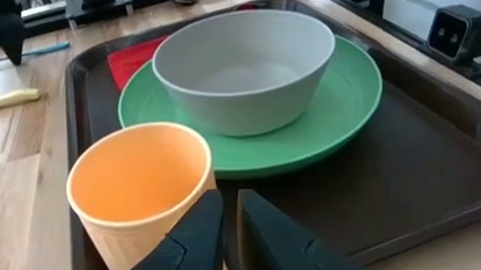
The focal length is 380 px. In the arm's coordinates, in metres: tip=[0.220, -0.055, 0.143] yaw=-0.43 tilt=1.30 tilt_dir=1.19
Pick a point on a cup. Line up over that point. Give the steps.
Cup: at (140, 194)
Spot straight below the gripper: below the image
Offset right in the image ≈ -0.070 m
Offset up in the image ≈ 0.121 m
Image right, in the arm's axes = (cos(yaw), sin(yaw)) = (cos(-0.43), sin(-0.43)) = (0.909, -0.417)
Image up, in the arm's axes = (-sin(yaw), cos(yaw)) = (0.417, 0.909)
Move = offset right × image right + offset up × image up = -0.070 × (0.909, -0.417) + 0.121 × (0.417, 0.909) = (-0.013, 0.139) m
Target = tip + move = (0.220, -0.055) + (-0.013, 0.139) = (0.207, 0.084) m
Length of the move = √((-0.013)² + 0.139²) = 0.140 m
Lined up already (within 0.02 m)? 0.140 ≥ 0.02, so no
